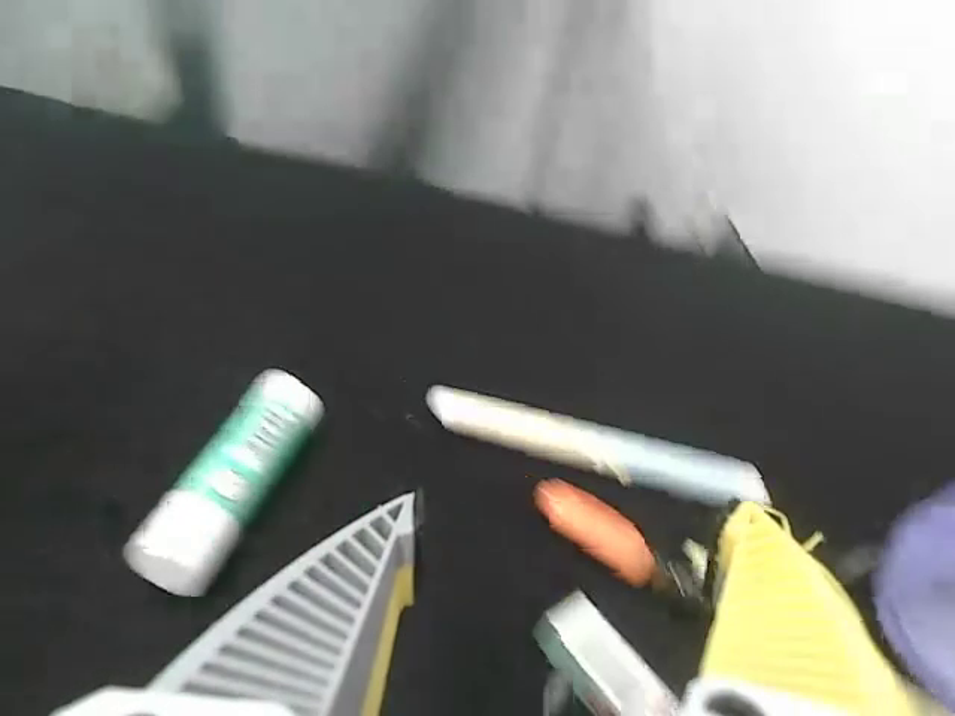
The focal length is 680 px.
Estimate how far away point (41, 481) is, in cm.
22.3
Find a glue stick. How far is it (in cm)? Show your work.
Pixel: (224, 478)
Edges: (154, 584), (297, 378)
Span in pixels = √((297 − 154)² + (584 − 378)²) = 251 px
Physical span ≈ 8.8 cm
Distance = focal length × physical span / span in pixels = 680 × 8.8 / 251 = 23.8 cm
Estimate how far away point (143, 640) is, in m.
0.196
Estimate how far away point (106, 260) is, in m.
0.307
